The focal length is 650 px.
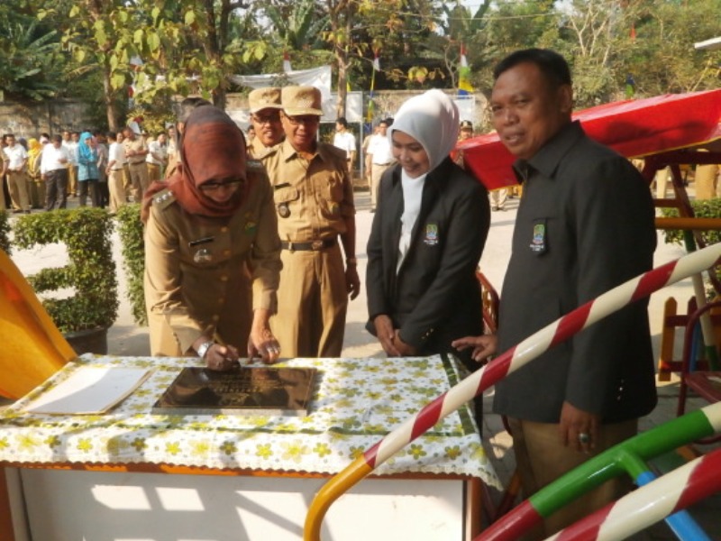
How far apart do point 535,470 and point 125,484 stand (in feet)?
4.01

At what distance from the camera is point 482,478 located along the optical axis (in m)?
1.68

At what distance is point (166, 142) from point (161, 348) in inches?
561

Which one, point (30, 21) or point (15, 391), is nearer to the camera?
point (15, 391)

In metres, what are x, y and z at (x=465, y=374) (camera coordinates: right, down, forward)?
(0.36, 0.36, 2.26)

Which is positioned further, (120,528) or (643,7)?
(643,7)

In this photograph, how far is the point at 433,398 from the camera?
2.03m

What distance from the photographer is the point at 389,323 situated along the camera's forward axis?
2.74 metres

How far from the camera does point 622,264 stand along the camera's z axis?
5.51 feet

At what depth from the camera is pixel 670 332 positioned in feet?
12.9

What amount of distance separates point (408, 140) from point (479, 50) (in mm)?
25513

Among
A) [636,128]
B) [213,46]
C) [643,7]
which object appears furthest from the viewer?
[643,7]

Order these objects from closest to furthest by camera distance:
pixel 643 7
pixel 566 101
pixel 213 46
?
pixel 566 101 → pixel 213 46 → pixel 643 7

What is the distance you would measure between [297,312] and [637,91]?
20.9 metres

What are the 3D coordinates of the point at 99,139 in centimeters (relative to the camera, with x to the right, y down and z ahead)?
(-647, -325, 1623)

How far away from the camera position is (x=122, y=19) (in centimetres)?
388

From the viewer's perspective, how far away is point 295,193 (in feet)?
11.9

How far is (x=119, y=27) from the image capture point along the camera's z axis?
12.9ft

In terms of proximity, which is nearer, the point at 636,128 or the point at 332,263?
the point at 636,128

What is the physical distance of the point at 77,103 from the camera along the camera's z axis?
2131cm

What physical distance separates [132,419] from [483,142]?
6.13 feet

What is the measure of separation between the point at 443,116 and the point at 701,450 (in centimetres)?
216

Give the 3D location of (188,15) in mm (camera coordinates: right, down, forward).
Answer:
(-1003, -1488, 3824)
